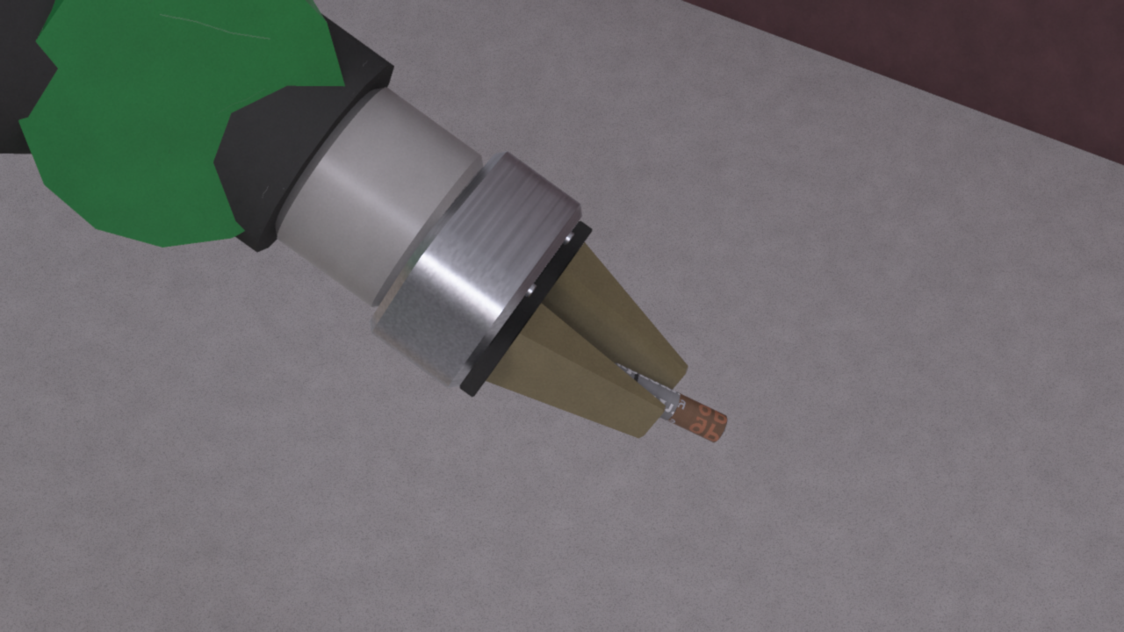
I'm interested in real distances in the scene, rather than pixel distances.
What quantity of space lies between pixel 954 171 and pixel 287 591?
1.282 metres

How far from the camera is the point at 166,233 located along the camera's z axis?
63.5 cm

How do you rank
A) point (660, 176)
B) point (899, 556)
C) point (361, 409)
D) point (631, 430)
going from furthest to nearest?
point (660, 176), point (361, 409), point (899, 556), point (631, 430)

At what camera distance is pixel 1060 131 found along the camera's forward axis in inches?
111.67

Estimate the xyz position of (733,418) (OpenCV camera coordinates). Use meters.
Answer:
(0.193, 0.115, 2.173)

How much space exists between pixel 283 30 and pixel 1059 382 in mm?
1787

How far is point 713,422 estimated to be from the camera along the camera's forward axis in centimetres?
66.3

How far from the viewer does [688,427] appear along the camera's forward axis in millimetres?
663

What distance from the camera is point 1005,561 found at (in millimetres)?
1960

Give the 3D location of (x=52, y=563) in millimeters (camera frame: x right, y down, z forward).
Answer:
(-503, 244, 1908)

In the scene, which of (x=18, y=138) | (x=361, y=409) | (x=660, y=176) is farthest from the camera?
(x=660, y=176)

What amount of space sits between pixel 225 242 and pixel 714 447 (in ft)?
2.445

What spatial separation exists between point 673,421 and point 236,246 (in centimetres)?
188.2

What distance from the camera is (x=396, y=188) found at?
2.068 ft

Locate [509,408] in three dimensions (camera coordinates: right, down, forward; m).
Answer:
(-0.059, 0.104, 2.175)

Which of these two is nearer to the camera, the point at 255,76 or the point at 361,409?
the point at 255,76

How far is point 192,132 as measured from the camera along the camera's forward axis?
621 mm

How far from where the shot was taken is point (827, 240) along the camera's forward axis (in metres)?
2.549

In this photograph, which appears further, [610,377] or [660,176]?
[660,176]

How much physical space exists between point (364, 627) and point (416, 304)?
1.254 meters

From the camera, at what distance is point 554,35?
10.287 feet

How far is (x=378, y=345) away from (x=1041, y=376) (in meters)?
0.781

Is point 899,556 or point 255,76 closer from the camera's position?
point 255,76
